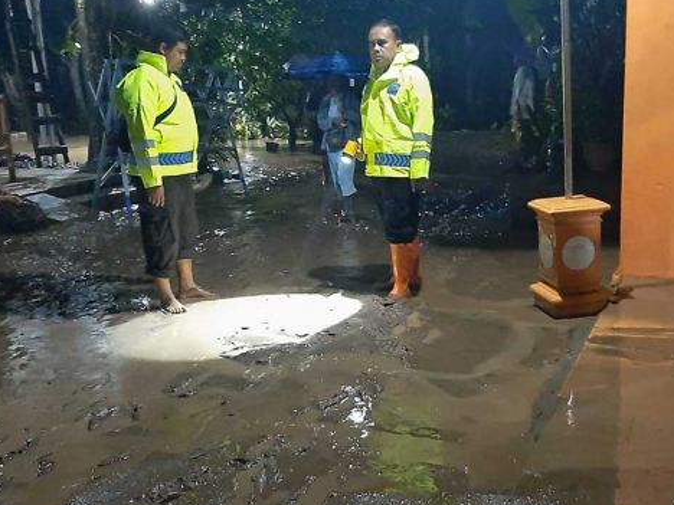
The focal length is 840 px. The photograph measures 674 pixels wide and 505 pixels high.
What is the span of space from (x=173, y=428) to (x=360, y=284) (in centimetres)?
291

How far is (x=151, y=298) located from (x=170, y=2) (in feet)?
33.4

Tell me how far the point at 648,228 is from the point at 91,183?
8.77 m

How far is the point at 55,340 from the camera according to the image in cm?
598

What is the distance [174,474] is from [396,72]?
327 centimetres

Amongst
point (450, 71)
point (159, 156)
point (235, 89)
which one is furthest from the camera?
point (450, 71)

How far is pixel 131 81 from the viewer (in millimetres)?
5810

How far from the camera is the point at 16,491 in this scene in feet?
12.3

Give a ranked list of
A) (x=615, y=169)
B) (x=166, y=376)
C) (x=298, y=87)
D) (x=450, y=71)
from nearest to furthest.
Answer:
(x=166, y=376)
(x=615, y=169)
(x=298, y=87)
(x=450, y=71)

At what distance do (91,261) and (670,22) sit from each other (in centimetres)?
572

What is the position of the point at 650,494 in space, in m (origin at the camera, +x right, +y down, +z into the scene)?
(1.22, 0.94, 3.19)

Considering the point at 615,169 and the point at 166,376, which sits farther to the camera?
the point at 615,169

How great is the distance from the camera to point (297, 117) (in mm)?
18065

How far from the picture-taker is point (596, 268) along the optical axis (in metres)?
5.43

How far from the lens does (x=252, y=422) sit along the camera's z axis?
4.26 m

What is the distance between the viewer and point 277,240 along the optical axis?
350 inches

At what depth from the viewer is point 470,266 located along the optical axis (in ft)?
23.9

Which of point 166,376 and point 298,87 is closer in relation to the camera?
point 166,376

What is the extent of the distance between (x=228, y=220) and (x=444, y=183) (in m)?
3.62

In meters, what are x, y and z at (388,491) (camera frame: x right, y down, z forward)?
(0.21, 0.99, 3.44)

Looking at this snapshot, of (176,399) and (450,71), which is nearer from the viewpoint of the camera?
(176,399)

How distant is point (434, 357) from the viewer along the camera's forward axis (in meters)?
5.03

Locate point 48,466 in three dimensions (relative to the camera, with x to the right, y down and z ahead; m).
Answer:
(-1.34, 1.00, 3.96)
